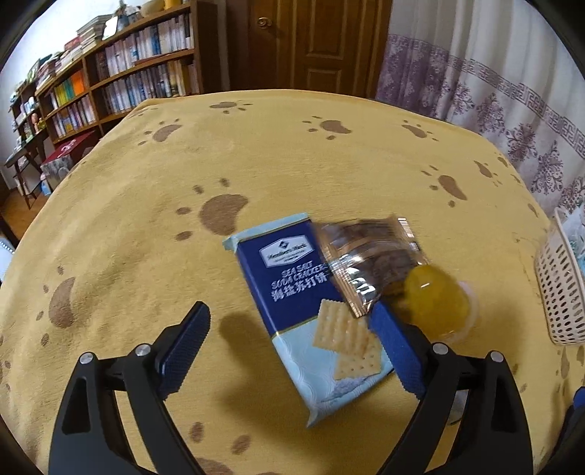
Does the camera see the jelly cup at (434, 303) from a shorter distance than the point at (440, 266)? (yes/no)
Yes.
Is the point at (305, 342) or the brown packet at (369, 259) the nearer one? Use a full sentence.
Between the point at (305, 342) and the brown packet at (369, 259), the one that comes first in depth is the point at (305, 342).
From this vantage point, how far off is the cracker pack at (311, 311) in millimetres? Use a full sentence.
Seen from the camera, the cracker pack at (311, 311) lies at a depth of 116mm.
